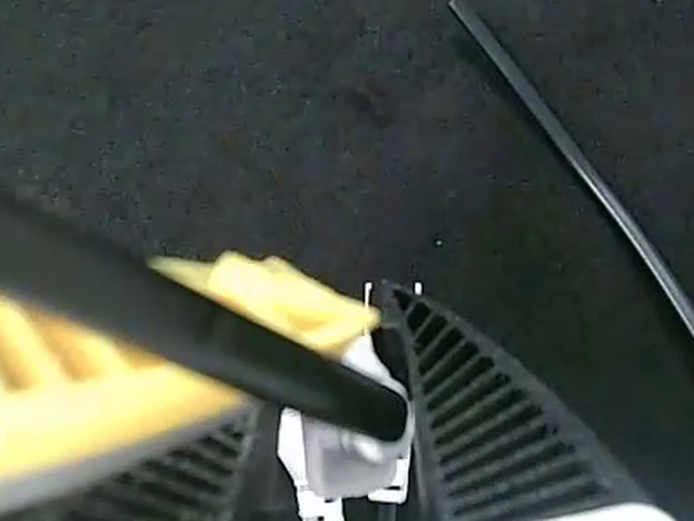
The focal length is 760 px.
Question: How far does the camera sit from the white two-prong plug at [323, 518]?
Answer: about 19.0 centimeters

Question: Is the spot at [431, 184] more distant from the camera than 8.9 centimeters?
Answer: yes

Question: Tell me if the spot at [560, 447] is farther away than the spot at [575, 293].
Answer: no

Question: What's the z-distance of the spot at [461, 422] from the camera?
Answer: about 10.1 centimeters

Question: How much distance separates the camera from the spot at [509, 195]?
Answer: about 20.1 centimeters

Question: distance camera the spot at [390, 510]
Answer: about 18.8 centimeters

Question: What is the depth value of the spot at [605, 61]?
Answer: about 20.5 centimeters

